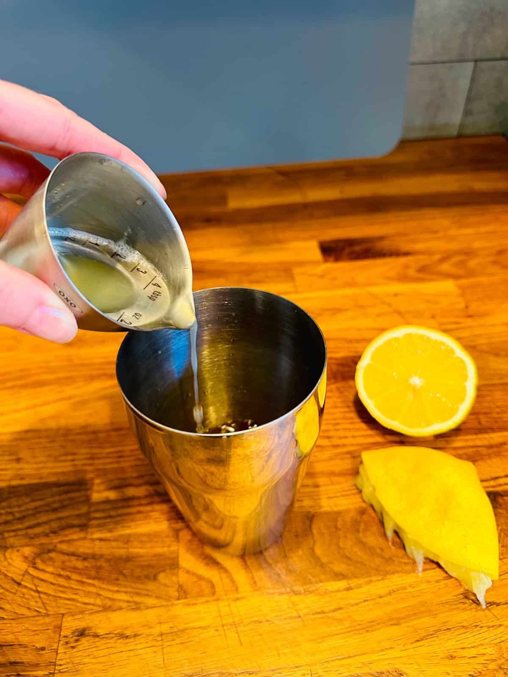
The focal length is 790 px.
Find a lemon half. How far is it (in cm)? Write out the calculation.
Position in the image: (417, 381)
Edges: (357, 365), (474, 396)
Size in the image = √((474 - 357)² + (396 - 365)²) = 121 px
True size ≈ 5.6 cm
Distance from the camera = focal length × true size / size in the image = 790 × 5.6 / 121 = 36.6 cm
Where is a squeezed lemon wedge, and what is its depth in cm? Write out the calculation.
Position in the image: (434, 510)
Edges: (374, 451), (498, 577)
Size in the image = √((498 - 374)² + (577 - 451)²) = 177 px
True size ≈ 7.2 cm
Distance from the camera = focal length × true size / size in the image = 790 × 7.2 / 177 = 32.1 cm
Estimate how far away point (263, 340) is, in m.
0.350
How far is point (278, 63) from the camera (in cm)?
50.1
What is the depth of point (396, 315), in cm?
43.1
